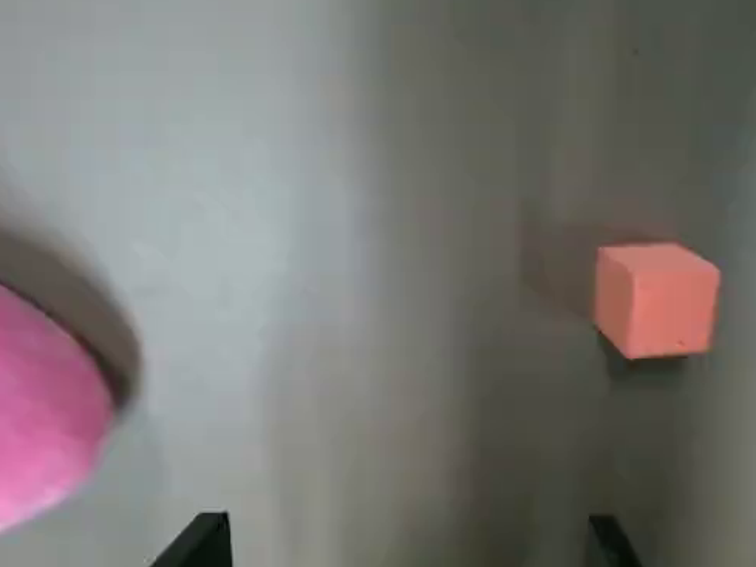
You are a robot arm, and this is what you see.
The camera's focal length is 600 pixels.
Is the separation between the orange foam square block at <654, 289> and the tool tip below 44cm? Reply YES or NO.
YES
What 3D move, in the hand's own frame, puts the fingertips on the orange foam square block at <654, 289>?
right 14.3cm, up 4.7cm and forward 24.7cm
